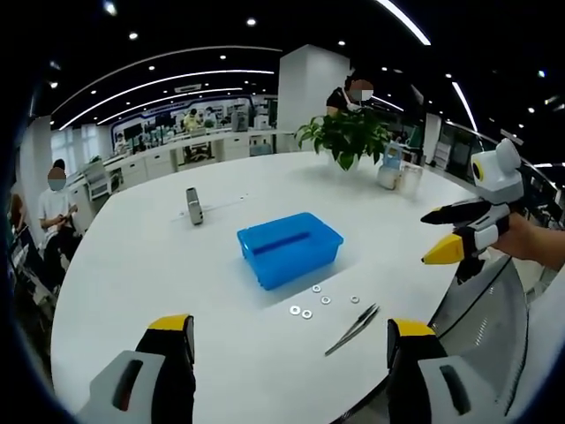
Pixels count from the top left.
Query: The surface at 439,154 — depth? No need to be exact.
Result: About 13 feet.
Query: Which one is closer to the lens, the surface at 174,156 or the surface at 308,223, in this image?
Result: The surface at 308,223.
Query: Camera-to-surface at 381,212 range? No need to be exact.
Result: About 2 feet.
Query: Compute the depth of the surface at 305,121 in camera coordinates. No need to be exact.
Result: About 9 feet.
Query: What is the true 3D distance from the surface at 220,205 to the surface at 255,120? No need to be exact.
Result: About 10 feet.
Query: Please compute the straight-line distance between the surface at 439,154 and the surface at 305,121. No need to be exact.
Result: About 14 feet.
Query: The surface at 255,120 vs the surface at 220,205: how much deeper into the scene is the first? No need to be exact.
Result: About 8 feet.
